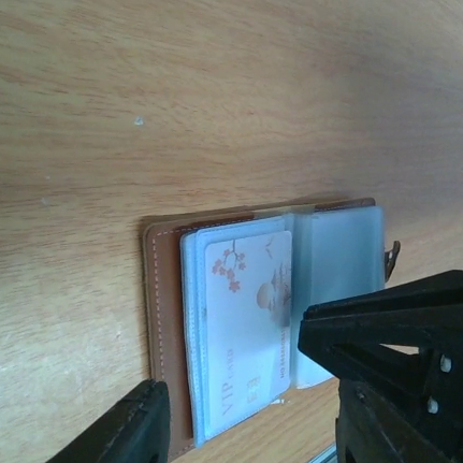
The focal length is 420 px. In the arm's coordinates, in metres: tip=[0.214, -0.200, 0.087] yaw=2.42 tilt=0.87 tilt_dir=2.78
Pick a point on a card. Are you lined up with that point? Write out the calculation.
Card: pixel (247, 269)
Going straight down, the gripper lands at: (89, 322)
Error right in the image ≈ 0.068 m
Error up in the image ≈ 0.011 m
Image right, in the arm's axes = (cos(yaw), sin(yaw)) = (cos(2.42), sin(2.42)) = (-0.751, 0.661)
Image up, in the arm's axes = (-sin(yaw), cos(yaw)) = (-0.661, -0.751)
Move = error right · image right + error up · image up = 0.068 · (-0.751, 0.661) + 0.011 · (-0.661, -0.751) = (-0.058, 0.037) m
New position = tip + move = (0.214, -0.200) + (-0.058, 0.037) = (0.156, -0.163) m
Length of the move = √((-0.058)² + 0.037²) = 0.069 m
Lined up (within 0.02 m)? 0.069 ≥ 0.02, so no
